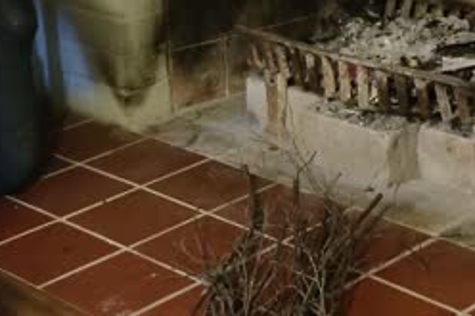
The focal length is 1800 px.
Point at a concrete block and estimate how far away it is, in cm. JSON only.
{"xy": [336, 136], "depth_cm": 260.0}
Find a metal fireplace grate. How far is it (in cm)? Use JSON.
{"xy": [426, 83], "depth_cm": 255.1}
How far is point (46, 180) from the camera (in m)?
2.608
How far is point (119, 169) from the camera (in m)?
2.655
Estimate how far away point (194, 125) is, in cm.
282.0
